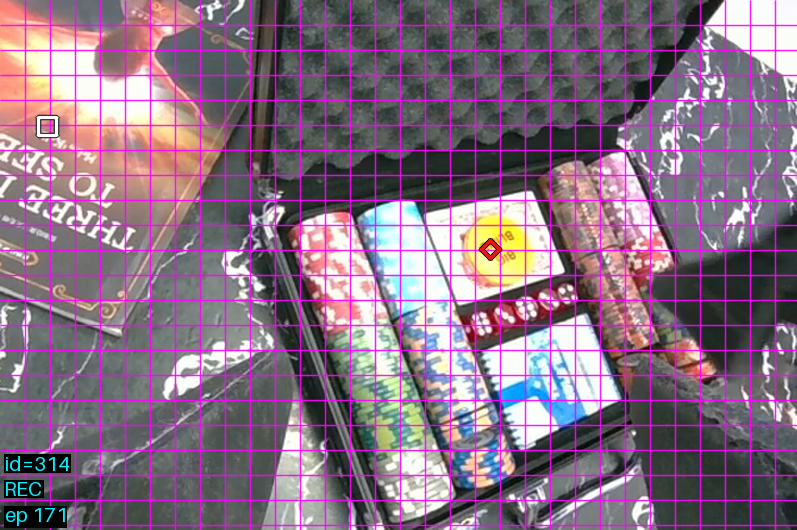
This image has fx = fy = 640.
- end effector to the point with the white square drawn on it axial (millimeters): 212
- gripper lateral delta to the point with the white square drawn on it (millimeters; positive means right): -230
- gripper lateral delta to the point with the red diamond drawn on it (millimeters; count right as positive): 18
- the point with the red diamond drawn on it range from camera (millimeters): 420
